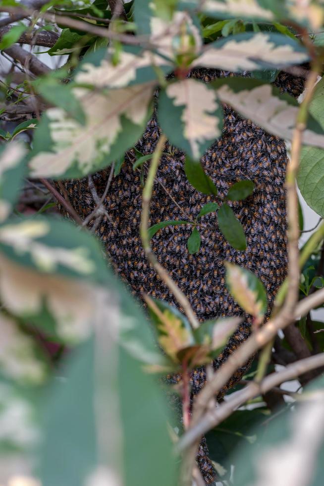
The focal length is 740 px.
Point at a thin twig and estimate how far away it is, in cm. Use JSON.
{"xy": [145, 236], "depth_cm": 62.5}
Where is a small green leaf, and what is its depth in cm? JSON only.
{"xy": [247, 291], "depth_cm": 63.4}
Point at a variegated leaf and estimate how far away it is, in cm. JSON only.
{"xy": [92, 137], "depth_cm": 66.7}
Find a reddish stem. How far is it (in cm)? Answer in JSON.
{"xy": [186, 395], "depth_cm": 61.0}
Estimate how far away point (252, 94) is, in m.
0.679
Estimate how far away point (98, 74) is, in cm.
64.9
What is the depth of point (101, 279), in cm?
49.9
